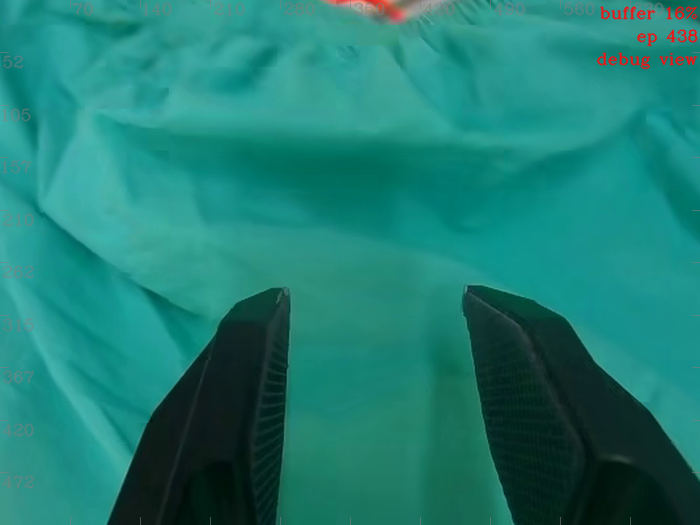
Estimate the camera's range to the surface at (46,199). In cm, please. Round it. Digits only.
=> 14
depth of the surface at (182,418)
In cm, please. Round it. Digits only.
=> 7
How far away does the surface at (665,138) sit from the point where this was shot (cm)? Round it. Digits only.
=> 15
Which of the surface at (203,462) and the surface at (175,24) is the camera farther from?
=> surface at (175,24)
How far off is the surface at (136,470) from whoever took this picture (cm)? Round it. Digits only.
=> 6
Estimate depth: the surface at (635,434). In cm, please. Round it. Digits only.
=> 6
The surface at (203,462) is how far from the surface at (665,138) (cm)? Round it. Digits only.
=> 15
